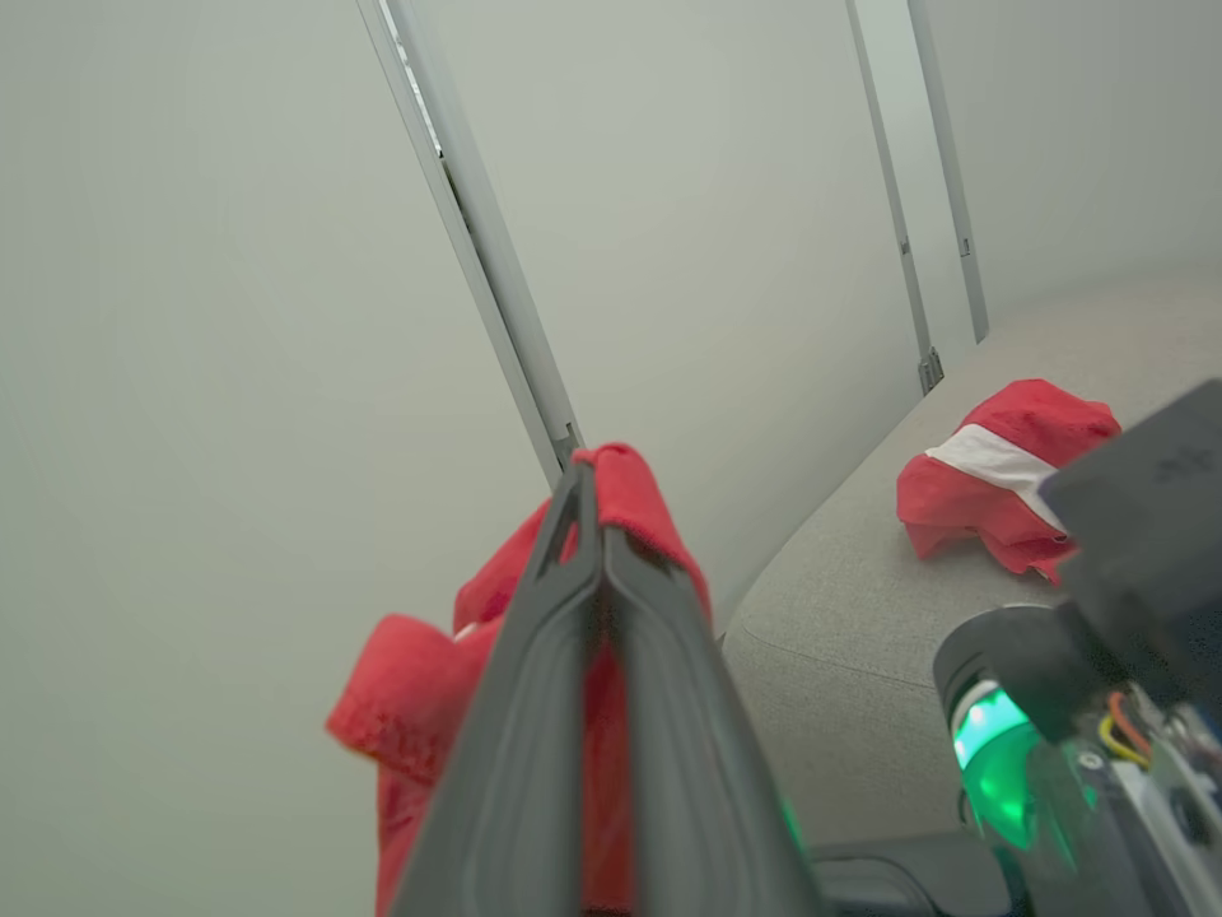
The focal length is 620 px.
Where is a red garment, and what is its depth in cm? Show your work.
Pixel: (966, 485)
Edges: (977, 535), (1038, 380)
Span in the image = sqrt((1038 - 977)^2 + (535 - 380)^2) = 167 px
True span ≈ 12.3 cm
Depth = focal length * true span / span in the image = 620 * 12.3 / 167 = 45.7 cm
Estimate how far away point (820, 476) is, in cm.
121.4
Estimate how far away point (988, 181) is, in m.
1.247
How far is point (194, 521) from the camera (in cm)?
50.4
